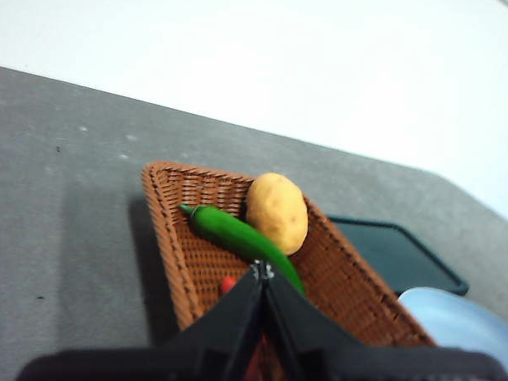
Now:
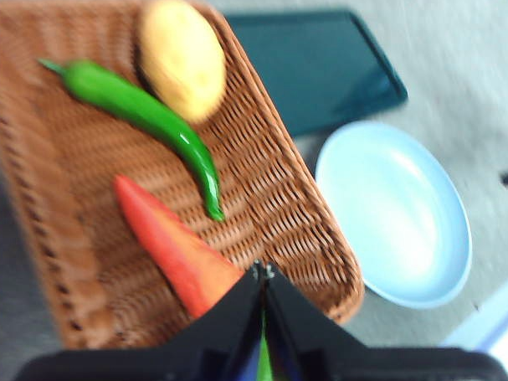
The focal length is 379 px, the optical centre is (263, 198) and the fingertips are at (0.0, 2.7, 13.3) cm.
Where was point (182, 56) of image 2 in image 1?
[279, 201]
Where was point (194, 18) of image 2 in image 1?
[288, 182]
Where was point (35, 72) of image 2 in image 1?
[173, 211]
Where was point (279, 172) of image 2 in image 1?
[360, 291]
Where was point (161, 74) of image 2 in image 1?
[263, 213]
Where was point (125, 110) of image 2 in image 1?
[234, 236]
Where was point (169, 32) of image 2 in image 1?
[271, 186]
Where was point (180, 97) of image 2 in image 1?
[276, 229]
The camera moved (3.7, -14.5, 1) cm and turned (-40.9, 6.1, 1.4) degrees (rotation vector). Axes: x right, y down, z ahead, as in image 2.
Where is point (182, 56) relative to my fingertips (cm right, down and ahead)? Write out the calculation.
Match in image 1: (279, 201)
Lens distortion: small
Without the rotation = (279, 201) rotated by (40.9, -6.1, -1.4) degrees = (231, -126)
Parallax in y = -126 - 56 = -182 px
Pixels from centre = -126 - 198 = -324 px
Depth = (focal length · move down - pixels from centre · move ahead) / parallax = (379 · (-14.5) - (-324) · 1) / (-182) = (-5495.5 - (-324)) / (-182) = -5171.5 / (-182) = 28.4 cm
Right of the camera = (x - centre x) · depth / focal length = (182 - 263) · 28.4 / 379 = -6.1 cm
Down from the camera = (y - centre y) · depth / focal length = (56 - 198) · 28.4 / 379 = -10.6 cm
Offset = (right, down, depth) - fingertips = (-6.1, -10.6, 28.4) - (0.0, 2.7, 13.3) = (-6.1, -13.3, 15.1) cm
Between the fingers? no
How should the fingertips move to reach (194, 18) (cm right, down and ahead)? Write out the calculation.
Match in image 1: (288, 182)
Lens distortion: small
Without the rotation = (288, 182) rotated by (40.9, -6.1, -1.4) degrees = (242, -160)
Parallax in y = -160 - 18 = -178 px
Pixels from centre = -160 - 198 = -358 px
Depth = (focal length · move down - pixels from centre · move ahead) / parallax = (379 · (-14.5) - (-358) · 1) / (-178) = (-5495.5 - (-358)) / (-178) = -5137.5 / (-178) = 28.9 cm
Right of the camera = (x - centre x) · depth / focal length = (194 - 263) · 28.9 / 379 = -5.3 cm
Down from the camera = (y - centre y) · depth / focal length = (18 - 198) · 28.9 / 379 = -13.7 cm
Offset = (right, down, depth) - fingertips = (-5.3, -13.7, 28.9) - (0.0, 2.7, 13.3) = (-5.3, -16.4, 15.6) cm
Between the fingers? no
